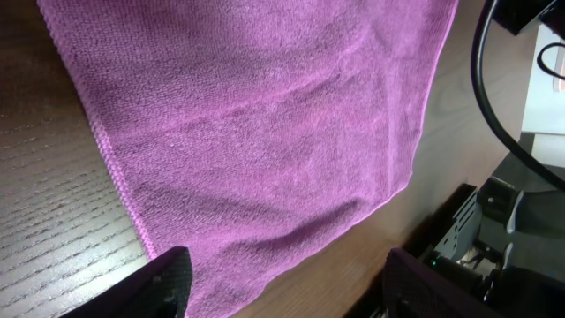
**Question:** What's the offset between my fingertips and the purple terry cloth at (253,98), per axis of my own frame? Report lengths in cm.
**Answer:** 2.0cm to the left, 2.5cm up and 11.6cm forward to get there.

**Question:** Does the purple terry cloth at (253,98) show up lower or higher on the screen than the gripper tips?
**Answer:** In the frame, the purple terry cloth at (253,98) appears higher than the gripper tips.

